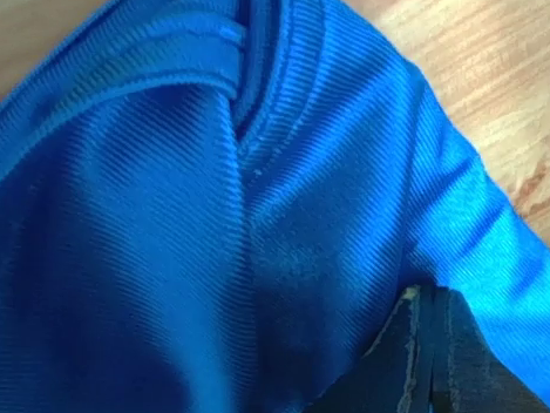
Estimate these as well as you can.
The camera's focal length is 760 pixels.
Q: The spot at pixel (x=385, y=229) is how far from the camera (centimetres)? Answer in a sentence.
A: The spot at pixel (x=385, y=229) lies at roughly 13.5 centimeters from the camera.
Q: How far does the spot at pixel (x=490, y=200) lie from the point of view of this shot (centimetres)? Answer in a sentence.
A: Relative to the camera, the spot at pixel (x=490, y=200) sits at a depth of 15.0 centimeters.
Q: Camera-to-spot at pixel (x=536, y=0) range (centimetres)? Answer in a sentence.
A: The distance between the lens and the spot at pixel (x=536, y=0) is 14.5 centimeters.
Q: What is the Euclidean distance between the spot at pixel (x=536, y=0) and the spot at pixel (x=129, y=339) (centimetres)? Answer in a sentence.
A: Measured in 3D, the distance from the spot at pixel (x=536, y=0) to the spot at pixel (x=129, y=339) is 9.8 centimeters.
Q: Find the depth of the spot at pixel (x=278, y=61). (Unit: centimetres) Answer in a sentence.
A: The distance from the camera to the spot at pixel (x=278, y=61) is 11.4 centimeters.
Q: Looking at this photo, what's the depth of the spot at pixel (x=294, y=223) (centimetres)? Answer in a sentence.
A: Seen from the camera, the spot at pixel (x=294, y=223) lies at a depth of 12.8 centimeters.
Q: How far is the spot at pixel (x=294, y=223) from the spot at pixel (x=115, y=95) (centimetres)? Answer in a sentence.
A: The direct distance between the spot at pixel (x=294, y=223) and the spot at pixel (x=115, y=95) works out to 3.6 centimeters.
